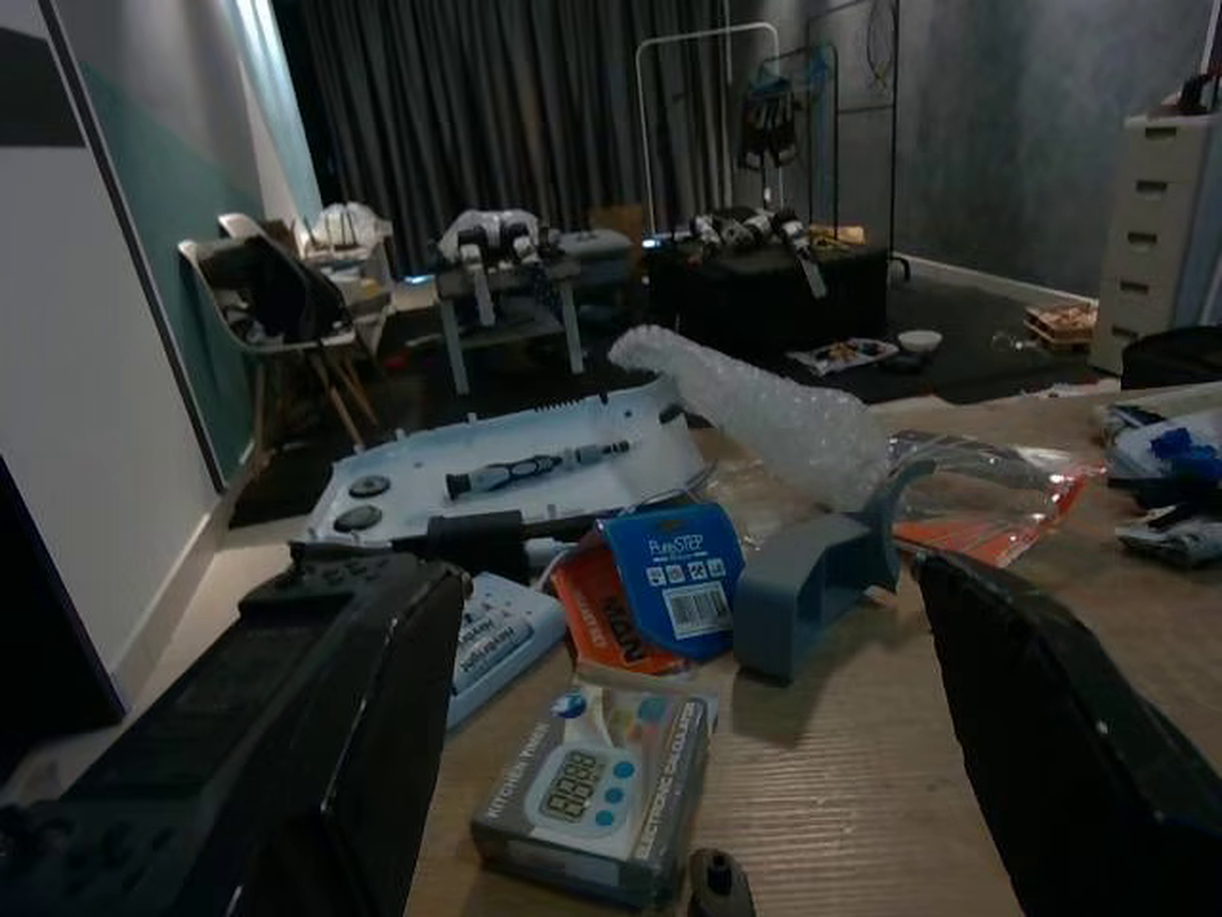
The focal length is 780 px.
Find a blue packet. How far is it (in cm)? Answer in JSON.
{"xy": [676, 554], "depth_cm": 41.9}
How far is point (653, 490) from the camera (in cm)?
54.9
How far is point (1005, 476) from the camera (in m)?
0.45
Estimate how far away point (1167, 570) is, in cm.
41.5
